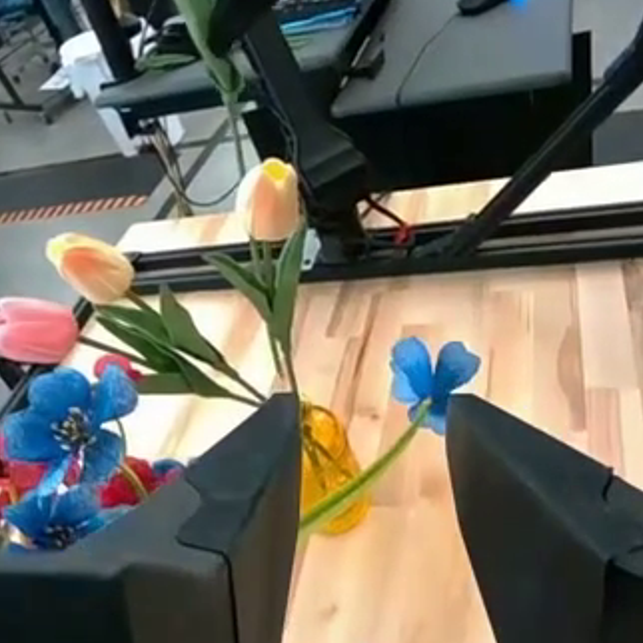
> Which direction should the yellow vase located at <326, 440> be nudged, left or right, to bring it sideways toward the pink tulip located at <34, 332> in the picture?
left
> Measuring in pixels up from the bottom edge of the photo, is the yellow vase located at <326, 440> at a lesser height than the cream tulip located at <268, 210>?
yes
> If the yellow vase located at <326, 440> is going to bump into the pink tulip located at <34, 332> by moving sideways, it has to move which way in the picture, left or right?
left
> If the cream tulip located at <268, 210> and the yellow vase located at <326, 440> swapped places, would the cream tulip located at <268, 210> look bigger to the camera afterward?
no
